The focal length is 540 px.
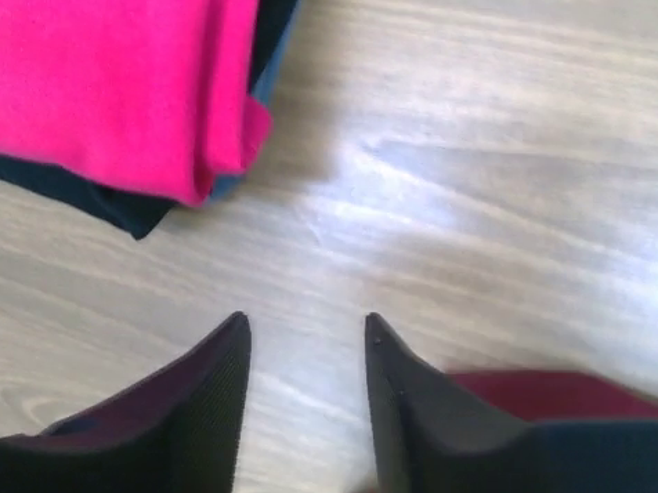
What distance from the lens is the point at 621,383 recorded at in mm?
199

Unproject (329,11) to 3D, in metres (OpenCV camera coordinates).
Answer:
(0.000, -0.093, 0.216)

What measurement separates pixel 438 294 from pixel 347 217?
0.157 ft

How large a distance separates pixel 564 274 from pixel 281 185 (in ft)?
0.383

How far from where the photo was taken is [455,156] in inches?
8.18

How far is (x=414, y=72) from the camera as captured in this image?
0.209 metres

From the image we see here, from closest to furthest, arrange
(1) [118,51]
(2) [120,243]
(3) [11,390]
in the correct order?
1. (1) [118,51]
2. (2) [120,243]
3. (3) [11,390]

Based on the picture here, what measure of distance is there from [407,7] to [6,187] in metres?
0.207

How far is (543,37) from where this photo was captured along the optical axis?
0.643 ft

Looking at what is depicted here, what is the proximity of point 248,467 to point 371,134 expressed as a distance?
0.157 meters

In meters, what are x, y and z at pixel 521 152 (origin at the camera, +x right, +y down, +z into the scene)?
(0.072, -0.035, 0.201)

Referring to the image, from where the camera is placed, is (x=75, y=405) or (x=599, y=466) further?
(x=75, y=405)

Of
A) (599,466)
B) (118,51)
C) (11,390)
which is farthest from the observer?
(11,390)

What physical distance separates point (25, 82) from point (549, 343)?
0.654 ft

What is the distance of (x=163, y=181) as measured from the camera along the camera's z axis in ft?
0.554

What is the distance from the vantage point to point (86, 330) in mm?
260

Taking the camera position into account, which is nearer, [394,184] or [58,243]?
[394,184]

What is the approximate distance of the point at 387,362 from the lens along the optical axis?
0.105 m

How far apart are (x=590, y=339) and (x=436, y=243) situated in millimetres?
67

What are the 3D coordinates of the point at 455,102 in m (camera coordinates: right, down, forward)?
(0.048, -0.054, 0.206)

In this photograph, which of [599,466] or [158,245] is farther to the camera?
[158,245]

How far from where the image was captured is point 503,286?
207mm

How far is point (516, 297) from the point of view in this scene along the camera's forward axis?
0.206 metres
